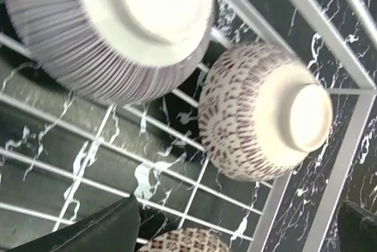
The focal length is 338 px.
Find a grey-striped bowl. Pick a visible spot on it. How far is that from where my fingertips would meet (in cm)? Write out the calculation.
Where the fingertips would meet: pixel (235, 206), depth ≈ 14.9 cm
Grey-striped bowl: pixel (101, 25), depth ≈ 15.1 cm
Forward = object depth − fingertip depth = 15.1 − 14.9 = 0.2 cm
Right of the fingertips ≈ -6.1 cm
Down from the fingertips ≈ -8.1 cm
Distance = √(forward² + right² + down²) = √(0.2² + (-6.1)² + (-8.1)²) = 10.1 cm
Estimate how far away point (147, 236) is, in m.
0.288
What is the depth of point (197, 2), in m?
0.167
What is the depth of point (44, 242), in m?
0.093
